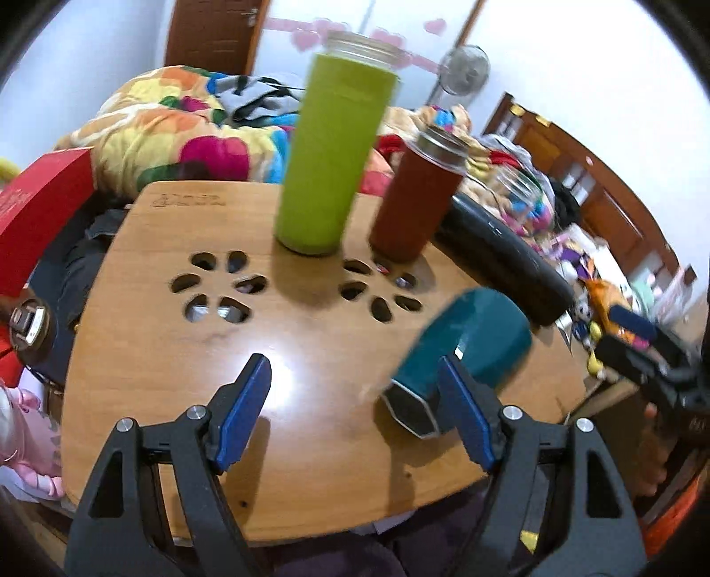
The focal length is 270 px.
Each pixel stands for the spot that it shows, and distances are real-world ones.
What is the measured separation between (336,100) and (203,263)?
0.158 m

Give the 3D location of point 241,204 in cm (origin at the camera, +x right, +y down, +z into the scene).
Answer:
(-11.6, -8.4, 25.2)

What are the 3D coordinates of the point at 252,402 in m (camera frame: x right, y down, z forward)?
(-0.039, 0.043, 0.090)

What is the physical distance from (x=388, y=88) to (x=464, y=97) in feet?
6.769

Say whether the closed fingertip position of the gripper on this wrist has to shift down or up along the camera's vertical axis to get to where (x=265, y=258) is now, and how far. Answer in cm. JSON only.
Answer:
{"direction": "up", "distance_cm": 5.8}

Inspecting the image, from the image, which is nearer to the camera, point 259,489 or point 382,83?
point 259,489

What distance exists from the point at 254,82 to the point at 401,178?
0.663 metres

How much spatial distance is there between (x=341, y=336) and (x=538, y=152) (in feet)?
5.014

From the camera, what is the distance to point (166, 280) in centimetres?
17.1

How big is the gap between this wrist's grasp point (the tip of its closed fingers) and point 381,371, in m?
0.059

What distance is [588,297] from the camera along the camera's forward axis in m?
0.632

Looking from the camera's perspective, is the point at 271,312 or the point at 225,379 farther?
the point at 271,312

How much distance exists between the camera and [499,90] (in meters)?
1.251

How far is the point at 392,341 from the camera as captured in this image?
200 mm

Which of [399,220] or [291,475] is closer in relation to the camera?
[291,475]

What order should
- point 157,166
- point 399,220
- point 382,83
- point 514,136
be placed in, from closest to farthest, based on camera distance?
1. point 382,83
2. point 399,220
3. point 157,166
4. point 514,136

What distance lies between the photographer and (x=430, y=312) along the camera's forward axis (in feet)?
0.763

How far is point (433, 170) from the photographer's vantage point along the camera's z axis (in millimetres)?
189

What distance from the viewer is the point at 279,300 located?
194 millimetres

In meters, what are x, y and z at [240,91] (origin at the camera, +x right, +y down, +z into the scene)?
(-0.309, -0.522, 0.545)

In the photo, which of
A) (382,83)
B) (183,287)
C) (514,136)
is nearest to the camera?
(382,83)

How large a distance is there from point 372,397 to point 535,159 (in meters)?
1.542

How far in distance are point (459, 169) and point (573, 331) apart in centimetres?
80.6

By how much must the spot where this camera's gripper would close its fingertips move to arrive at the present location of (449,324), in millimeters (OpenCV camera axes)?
(54, -13, 19)

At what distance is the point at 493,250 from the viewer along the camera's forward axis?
0.268 m

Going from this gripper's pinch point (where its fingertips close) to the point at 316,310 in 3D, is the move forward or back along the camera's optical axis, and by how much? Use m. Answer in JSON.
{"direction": "forward", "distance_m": 0.069}

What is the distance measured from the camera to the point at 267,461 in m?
0.121
